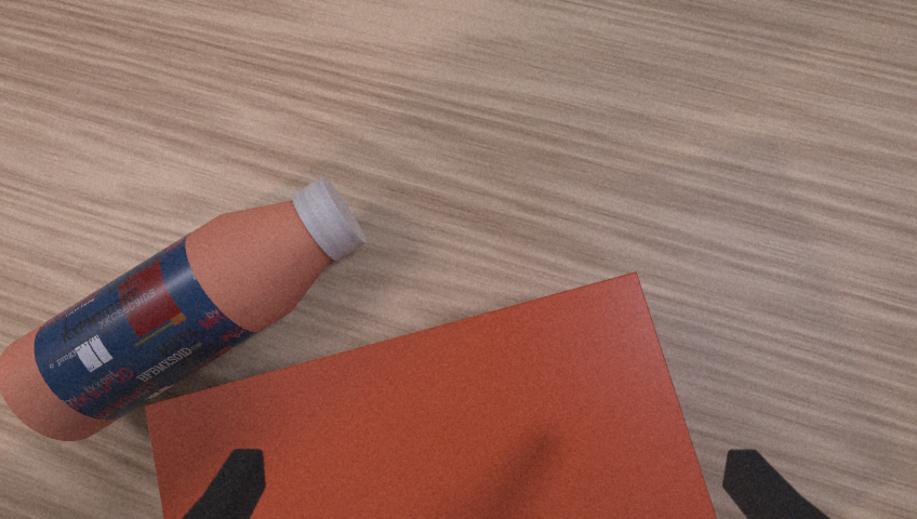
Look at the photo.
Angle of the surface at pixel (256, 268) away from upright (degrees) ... 59
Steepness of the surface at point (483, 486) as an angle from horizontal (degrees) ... 0
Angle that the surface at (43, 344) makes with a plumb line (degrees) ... 69
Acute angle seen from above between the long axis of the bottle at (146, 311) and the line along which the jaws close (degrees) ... 32
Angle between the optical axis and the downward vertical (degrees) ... 9
